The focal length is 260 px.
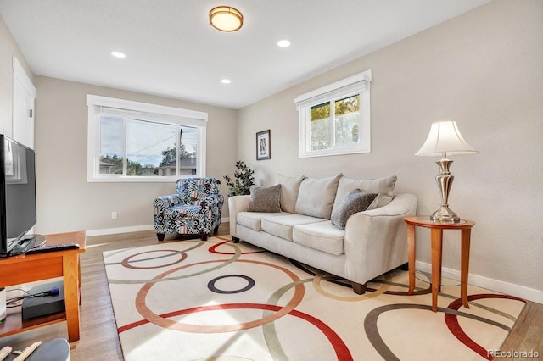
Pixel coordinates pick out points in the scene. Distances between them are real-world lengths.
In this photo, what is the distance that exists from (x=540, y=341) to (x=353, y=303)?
1.02m

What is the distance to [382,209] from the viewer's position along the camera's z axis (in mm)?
2240

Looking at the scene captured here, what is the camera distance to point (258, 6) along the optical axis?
223cm

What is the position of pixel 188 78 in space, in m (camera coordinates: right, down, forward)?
(-1.21, -1.50, 3.86)

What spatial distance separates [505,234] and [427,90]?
4.72ft

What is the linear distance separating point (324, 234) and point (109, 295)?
1814 millimetres

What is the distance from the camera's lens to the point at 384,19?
2410 millimetres

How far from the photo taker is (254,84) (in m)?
4.12

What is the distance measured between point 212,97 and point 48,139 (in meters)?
2.53

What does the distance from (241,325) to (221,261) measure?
51.2 inches

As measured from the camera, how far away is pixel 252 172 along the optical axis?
5.00m

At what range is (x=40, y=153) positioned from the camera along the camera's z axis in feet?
12.3

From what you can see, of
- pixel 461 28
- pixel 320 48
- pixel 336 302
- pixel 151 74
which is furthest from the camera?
pixel 151 74

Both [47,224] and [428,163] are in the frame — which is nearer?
[428,163]

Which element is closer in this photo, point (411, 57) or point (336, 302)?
point (336, 302)

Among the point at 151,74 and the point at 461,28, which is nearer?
the point at 461,28

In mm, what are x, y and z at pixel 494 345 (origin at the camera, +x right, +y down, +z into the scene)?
(1235, 915, 1460)

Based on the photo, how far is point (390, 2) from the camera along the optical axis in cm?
219

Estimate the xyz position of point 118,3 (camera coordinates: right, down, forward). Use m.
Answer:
(-1.29, -1.49, 2.21)

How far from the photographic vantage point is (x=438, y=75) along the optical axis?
8.18 ft

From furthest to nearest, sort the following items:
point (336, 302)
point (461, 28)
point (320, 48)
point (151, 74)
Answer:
point (151, 74), point (320, 48), point (461, 28), point (336, 302)

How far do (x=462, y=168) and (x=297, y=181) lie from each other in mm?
1835

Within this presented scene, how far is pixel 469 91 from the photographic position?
2299mm
